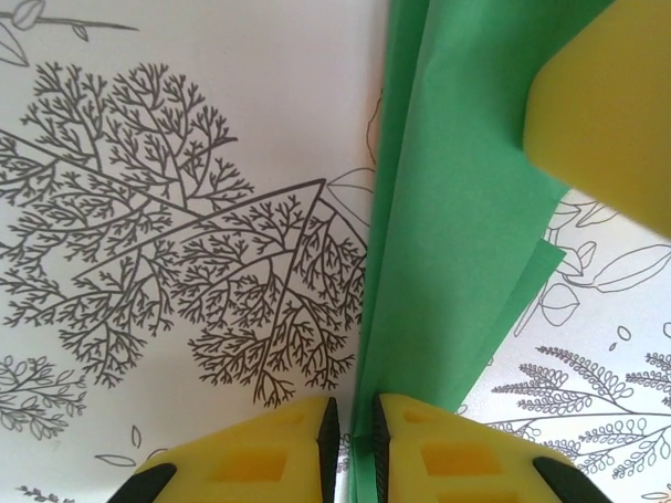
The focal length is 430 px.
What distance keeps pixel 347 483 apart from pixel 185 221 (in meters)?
0.068

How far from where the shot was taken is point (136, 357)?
0.085 m

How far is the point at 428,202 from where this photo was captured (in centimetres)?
8.2

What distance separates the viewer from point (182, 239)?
0.267 feet

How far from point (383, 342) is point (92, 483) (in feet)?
0.222

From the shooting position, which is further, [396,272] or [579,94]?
[396,272]

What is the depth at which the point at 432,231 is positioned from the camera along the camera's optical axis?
0.276ft

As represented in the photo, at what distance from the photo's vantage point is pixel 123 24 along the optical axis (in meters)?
0.073

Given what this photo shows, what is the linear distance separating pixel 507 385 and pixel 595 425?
2.7cm

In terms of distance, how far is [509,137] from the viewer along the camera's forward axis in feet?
0.262

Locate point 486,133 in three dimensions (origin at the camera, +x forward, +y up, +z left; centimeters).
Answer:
(8.0, 2.2, -2.8)

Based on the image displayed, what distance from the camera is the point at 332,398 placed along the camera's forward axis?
0.293 ft

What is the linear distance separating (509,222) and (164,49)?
7.1 cm

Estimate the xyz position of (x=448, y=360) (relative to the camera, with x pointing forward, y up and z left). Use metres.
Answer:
(0.092, -0.024, -0.024)

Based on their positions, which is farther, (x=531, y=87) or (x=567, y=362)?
(x=567, y=362)

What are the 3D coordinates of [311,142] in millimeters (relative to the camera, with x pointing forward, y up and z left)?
(80, 20, 4)

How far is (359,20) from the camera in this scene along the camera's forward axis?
0.252ft

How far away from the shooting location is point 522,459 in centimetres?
6.2

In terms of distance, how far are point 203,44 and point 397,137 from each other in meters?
0.038
